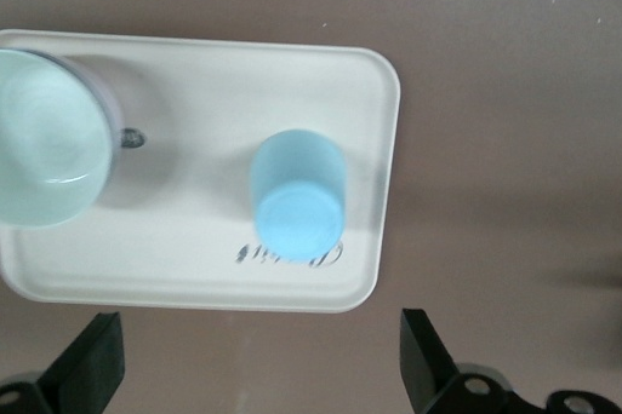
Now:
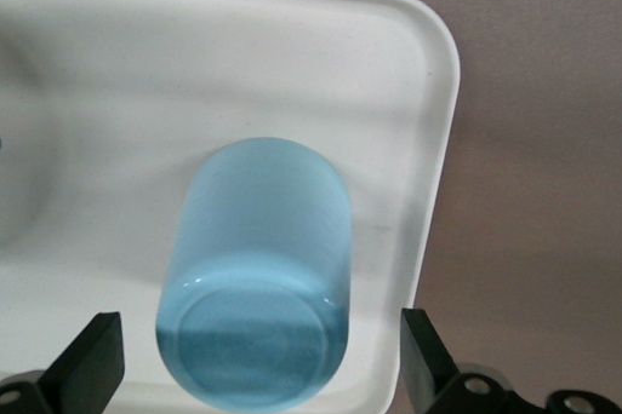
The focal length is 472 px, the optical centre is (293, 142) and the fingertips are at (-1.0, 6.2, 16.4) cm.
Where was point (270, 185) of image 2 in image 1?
[302, 152]
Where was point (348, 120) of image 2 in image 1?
[340, 117]
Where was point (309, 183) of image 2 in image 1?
[321, 151]
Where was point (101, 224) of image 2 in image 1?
[203, 184]
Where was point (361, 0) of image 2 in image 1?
[344, 53]
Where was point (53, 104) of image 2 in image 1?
[176, 117]
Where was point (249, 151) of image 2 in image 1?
[286, 136]
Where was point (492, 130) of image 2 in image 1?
[423, 119]
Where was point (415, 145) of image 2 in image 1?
[379, 130]
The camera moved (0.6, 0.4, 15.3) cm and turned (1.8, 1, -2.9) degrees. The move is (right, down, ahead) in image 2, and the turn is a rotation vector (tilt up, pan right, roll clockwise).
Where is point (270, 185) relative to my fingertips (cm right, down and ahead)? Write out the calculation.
Match in image 1: (302, 152)
Lens distortion: small, but the shift is too small to rely on once the turn is undone
Depth by eye ~ 16.4 cm
Right of the camera = (x - centre x) * depth / focal length = (270 - 293) * 16.4 / 472 = -0.8 cm
Down from the camera = (y - centre y) * depth / focal length = (185 - 142) * 16.4 / 472 = 1.5 cm
Offset = (right, down, depth) - fingertips = (-0.8, 1.5, 16.4) - (-1.0, 6.2, 16.4) = (0.2, -4.7, 0.0) cm
Is that point where the fingertips would close? no
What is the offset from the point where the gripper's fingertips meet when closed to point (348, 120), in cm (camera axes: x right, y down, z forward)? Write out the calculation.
Match in image 1: (340, 117)
Lens distortion: small
With the camera's turn undone = (340, 117) rotated by (-1.8, -1, 2.9) degrees = (332, 134)
Disparity in x = 332 - 348 = -16 px
Pixels from centre = 332 - 293 = 39 px
Depth = (focal length * move right - pixels from centre * move ahead) / disparity = (472 * 0.6 - 39 * 15.3) / (-16) = (283.2 - 596.7) / (-16) = -313.5 / (-16) = 19.6 cm
Right of the camera = (x - centre x) * depth / focal length = (348 - 293) * 19.6 / 472 = 2.3 cm
Down from the camera = (y - centre y) * depth / focal length = (120 - 142) * 19.6 / 472 = -0.9 cm
Offset = (right, down, depth) - fingertips = (2.3, -0.9, 19.6) - (-1.0, 6.2, 16.4) = (3.3, -7.1, 3.2) cm
Is that point where the fingertips would close? no
